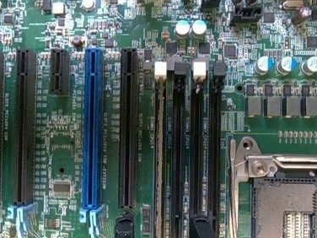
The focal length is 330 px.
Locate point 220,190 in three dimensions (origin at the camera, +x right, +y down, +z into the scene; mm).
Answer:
(35, 41, 188)

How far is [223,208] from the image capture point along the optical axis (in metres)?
0.187

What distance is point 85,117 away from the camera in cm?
18.7

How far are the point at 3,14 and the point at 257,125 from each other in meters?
0.165

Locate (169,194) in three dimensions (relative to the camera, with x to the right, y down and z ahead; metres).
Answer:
(0.006, 0.043, 0.188)

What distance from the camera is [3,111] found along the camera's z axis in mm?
193

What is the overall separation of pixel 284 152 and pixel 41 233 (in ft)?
0.485

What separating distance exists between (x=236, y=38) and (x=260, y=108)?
0.043 m

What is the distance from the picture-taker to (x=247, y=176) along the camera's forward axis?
18.8 cm

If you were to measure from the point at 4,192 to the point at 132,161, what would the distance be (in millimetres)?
79

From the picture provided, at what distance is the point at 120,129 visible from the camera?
0.189 meters

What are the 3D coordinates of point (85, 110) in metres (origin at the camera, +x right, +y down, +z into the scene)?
(-0.042, -0.005, 0.187)

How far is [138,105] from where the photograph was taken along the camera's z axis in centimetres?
19.3

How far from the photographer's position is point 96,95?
0.612 ft

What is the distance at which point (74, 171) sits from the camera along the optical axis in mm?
191

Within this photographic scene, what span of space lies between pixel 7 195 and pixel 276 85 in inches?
6.67

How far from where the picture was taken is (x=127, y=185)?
7.27 inches

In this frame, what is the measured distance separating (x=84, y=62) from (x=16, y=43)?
4.7 cm
